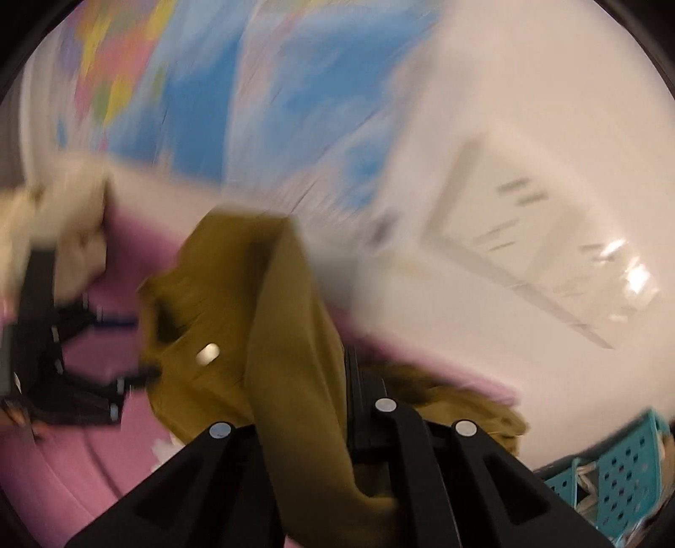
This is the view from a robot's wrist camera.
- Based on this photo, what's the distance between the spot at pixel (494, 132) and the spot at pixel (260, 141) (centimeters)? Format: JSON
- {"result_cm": 16.3}
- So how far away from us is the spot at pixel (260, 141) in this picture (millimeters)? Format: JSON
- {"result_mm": 168}
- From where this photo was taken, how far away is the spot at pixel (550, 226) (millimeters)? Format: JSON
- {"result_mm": 137}
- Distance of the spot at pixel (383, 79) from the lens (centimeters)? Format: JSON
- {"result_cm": 12.2}
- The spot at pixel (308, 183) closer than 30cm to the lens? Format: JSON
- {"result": true}
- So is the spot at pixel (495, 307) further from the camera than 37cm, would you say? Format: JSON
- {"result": false}
